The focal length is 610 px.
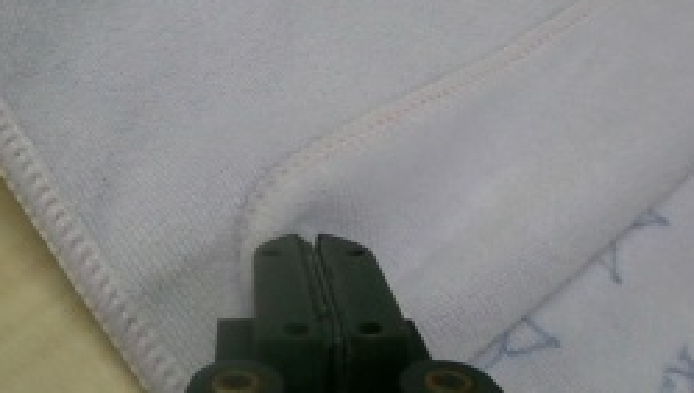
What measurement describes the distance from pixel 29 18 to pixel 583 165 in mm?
147

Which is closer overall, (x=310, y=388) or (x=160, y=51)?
(x=310, y=388)

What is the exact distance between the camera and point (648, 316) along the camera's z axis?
0.169m

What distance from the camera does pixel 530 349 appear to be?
14.0cm

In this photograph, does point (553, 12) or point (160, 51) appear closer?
point (160, 51)

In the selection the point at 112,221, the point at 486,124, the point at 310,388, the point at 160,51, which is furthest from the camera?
the point at 486,124

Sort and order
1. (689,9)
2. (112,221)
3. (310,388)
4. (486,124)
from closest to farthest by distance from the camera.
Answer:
(310,388) → (112,221) → (486,124) → (689,9)

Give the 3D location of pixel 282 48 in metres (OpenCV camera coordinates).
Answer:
(-0.016, -0.036, 0.149)

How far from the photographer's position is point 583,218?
172mm

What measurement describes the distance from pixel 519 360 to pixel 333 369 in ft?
0.229

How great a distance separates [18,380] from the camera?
92mm

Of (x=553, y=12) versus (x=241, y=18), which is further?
(x=553, y=12)

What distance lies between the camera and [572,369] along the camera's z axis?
14.4 centimetres

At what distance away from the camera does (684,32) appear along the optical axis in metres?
0.229

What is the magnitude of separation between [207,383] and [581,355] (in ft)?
0.350

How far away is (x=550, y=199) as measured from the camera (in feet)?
0.556

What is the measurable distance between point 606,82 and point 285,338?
0.528ft

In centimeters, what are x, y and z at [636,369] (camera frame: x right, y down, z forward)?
(6.9, 4.2, 15.5)

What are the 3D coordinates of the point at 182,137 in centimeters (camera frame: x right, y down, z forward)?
(-3.3, -1.2, 11.9)

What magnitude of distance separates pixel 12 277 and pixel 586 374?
126 mm

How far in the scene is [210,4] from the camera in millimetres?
143

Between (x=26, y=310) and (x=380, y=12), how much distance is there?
4.81 inches

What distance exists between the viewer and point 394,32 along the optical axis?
173 millimetres
